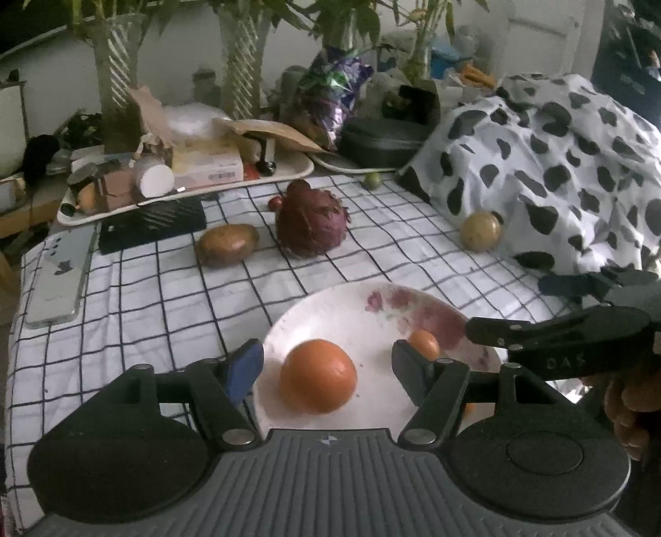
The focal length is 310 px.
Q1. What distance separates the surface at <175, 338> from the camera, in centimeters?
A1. The depth is 24.3 centimeters.

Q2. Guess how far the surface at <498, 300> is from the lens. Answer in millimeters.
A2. 331 millimeters, roughly.

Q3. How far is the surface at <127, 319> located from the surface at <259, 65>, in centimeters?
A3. roughly 48.8 centimeters

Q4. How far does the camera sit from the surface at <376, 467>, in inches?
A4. The surface at <376, 467> sits about 2.0 inches away.

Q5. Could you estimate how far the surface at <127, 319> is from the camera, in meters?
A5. Somewhere near 0.247 meters.

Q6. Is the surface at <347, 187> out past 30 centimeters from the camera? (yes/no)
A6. Yes.

